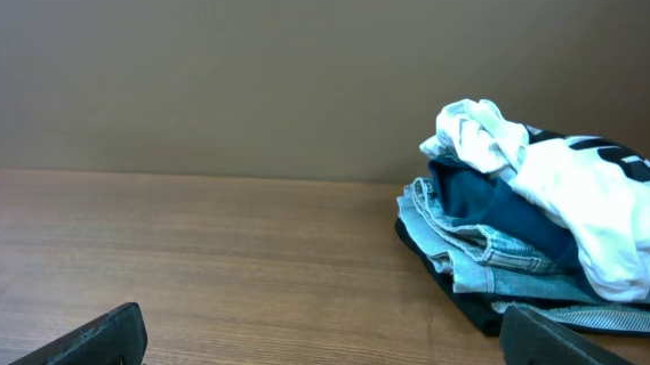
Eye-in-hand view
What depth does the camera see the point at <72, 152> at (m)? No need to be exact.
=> 0.68
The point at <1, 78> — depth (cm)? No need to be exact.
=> 63
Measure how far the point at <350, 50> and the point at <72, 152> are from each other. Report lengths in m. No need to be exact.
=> 0.53
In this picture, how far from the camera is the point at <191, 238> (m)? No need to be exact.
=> 0.48
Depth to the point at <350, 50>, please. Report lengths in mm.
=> 549
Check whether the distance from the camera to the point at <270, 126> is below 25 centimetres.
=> No
